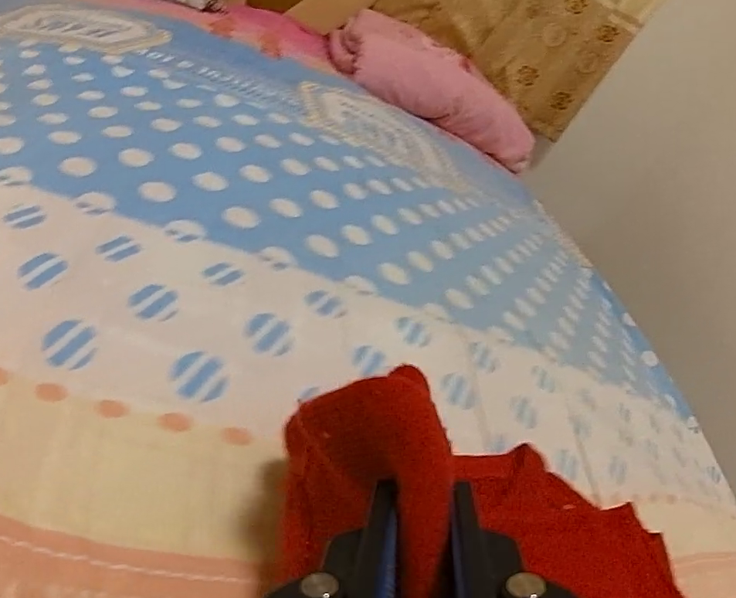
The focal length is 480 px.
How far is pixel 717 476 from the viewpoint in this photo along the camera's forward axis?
0.527 meters

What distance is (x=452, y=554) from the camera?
90mm

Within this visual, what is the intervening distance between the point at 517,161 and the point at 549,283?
67.7cm

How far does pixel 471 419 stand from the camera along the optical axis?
330mm

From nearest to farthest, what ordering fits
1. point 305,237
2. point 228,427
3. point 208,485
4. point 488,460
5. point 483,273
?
1. point 208,485
2. point 228,427
3. point 488,460
4. point 305,237
5. point 483,273

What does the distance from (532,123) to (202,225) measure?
159.1 cm

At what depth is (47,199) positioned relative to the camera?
27.5 centimetres

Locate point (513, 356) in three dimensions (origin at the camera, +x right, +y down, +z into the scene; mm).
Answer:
(134, 52, 422)

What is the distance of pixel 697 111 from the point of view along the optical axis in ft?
5.034

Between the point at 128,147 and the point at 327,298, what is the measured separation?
0.786 ft

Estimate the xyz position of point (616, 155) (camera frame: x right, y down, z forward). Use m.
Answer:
(1.047, -0.664, 1.800)

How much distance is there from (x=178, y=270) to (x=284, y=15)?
1.352 metres

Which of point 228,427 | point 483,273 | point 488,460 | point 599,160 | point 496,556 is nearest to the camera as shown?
point 496,556

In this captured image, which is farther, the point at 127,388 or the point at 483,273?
the point at 483,273

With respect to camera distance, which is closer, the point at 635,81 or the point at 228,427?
the point at 228,427

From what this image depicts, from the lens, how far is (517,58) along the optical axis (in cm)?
144.9

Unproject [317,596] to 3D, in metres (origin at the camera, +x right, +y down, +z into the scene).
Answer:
(-0.010, 0.049, 0.068)

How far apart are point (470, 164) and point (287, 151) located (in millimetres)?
561

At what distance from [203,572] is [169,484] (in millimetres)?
43

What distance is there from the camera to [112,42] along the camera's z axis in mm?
578

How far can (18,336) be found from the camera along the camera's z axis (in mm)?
195

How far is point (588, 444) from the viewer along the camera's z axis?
38.1 cm

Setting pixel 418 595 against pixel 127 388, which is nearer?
pixel 418 595
